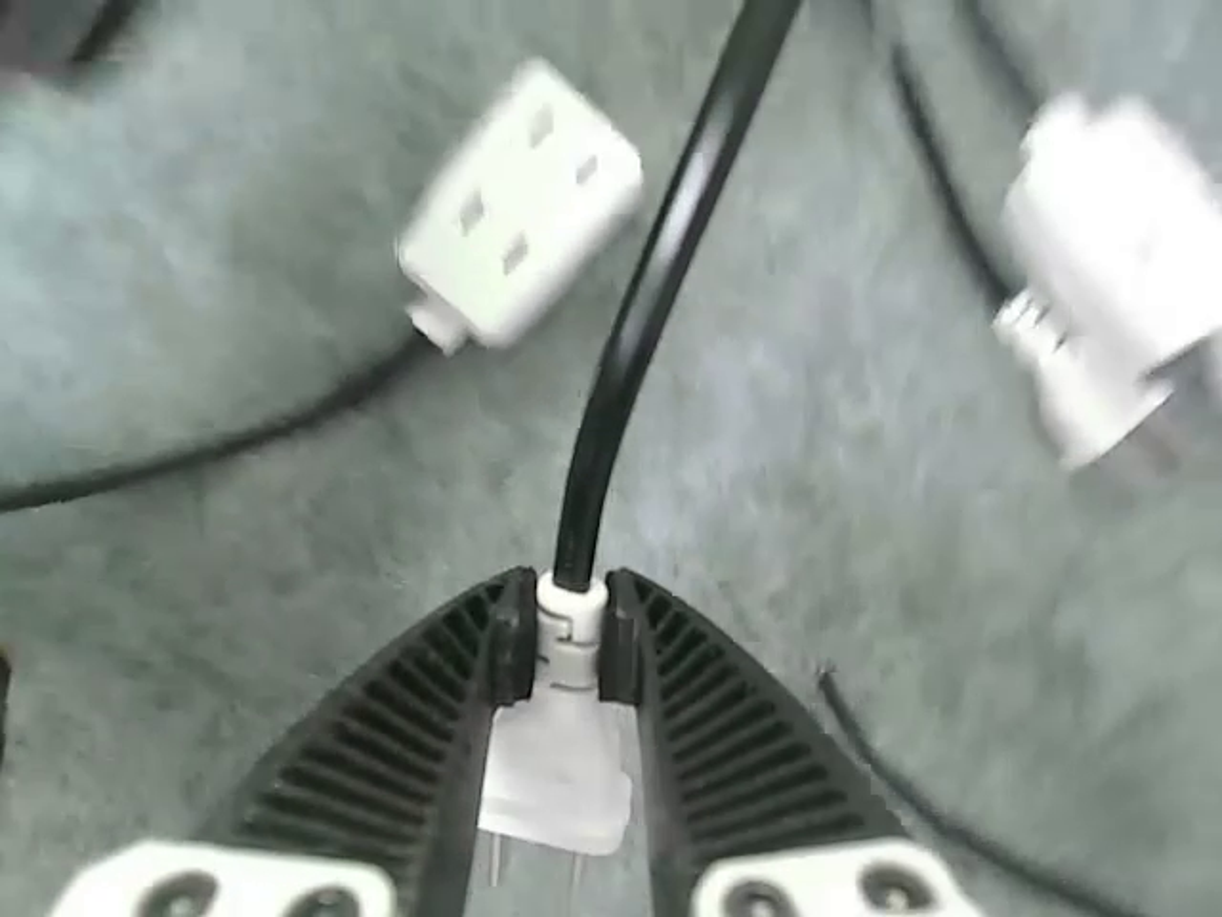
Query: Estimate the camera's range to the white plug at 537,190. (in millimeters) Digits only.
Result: 176
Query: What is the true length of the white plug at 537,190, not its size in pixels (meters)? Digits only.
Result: 0.06
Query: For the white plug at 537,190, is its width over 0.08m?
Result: Nope
